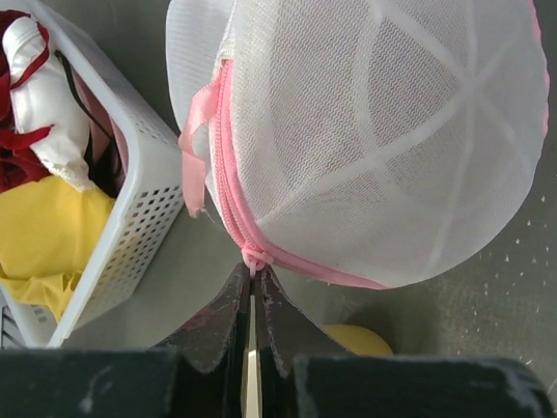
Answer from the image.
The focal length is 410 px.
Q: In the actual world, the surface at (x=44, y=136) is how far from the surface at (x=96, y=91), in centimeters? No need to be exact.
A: 7 centimeters
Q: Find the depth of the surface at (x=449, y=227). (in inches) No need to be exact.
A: 5 inches
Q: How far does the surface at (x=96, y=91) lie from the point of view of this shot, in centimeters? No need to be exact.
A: 31 centimeters
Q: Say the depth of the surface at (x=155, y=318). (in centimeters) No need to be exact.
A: 44 centimeters
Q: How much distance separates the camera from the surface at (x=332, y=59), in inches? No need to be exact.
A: 4 inches
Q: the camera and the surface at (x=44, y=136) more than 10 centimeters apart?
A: yes
